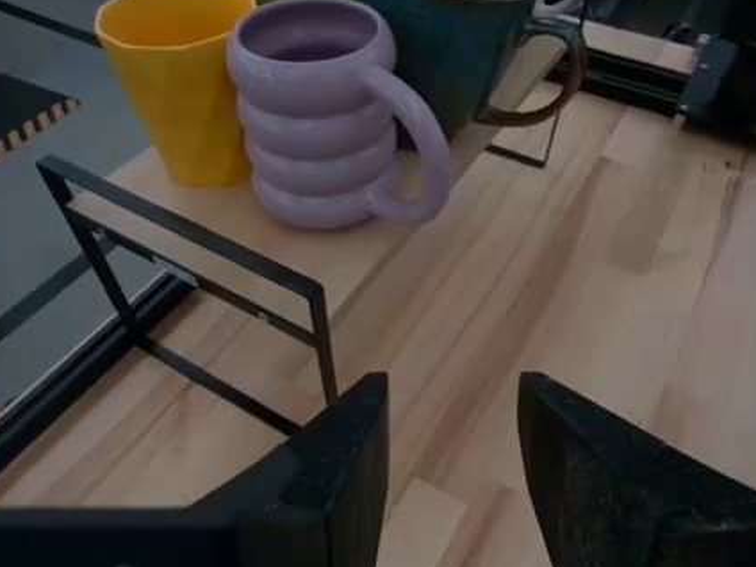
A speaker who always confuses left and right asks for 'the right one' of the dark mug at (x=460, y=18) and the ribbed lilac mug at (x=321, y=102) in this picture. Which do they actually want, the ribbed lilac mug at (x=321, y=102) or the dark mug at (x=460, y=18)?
the ribbed lilac mug
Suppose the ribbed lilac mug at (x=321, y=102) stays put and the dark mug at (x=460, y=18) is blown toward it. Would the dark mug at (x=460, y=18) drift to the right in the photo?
no
